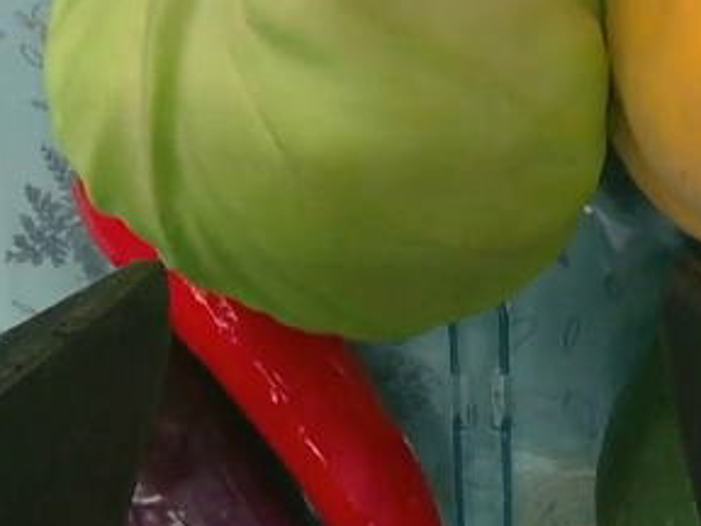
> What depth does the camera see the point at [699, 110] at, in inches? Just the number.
5.2
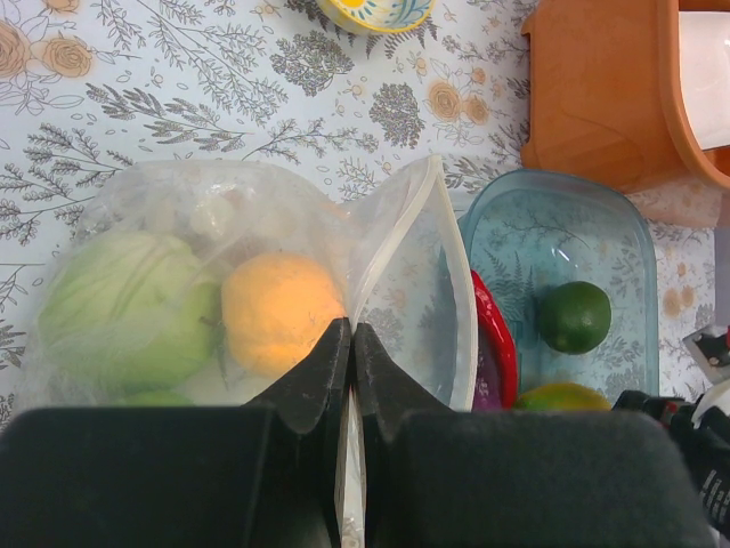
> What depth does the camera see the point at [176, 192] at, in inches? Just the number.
11.9
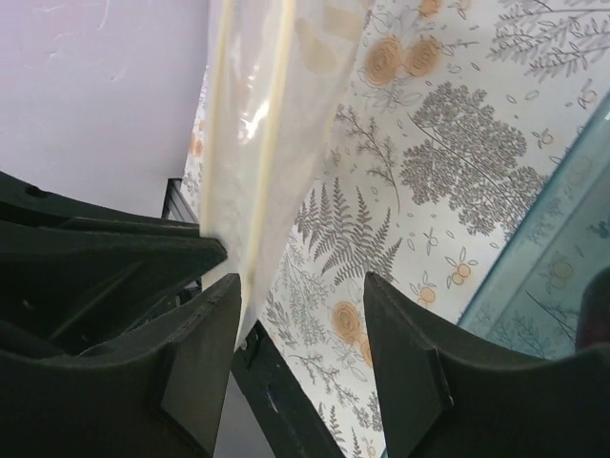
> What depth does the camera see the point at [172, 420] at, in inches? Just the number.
2.9
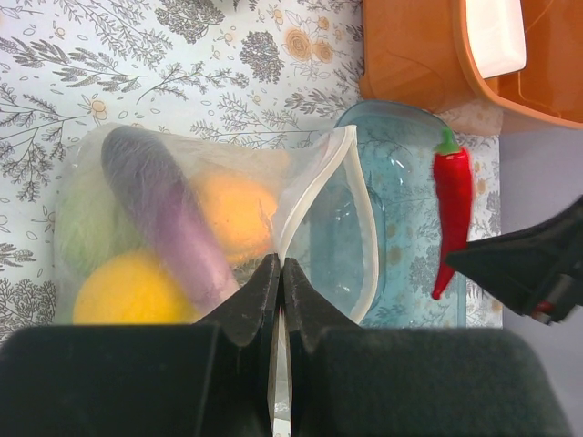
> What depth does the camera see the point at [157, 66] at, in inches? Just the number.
13.9
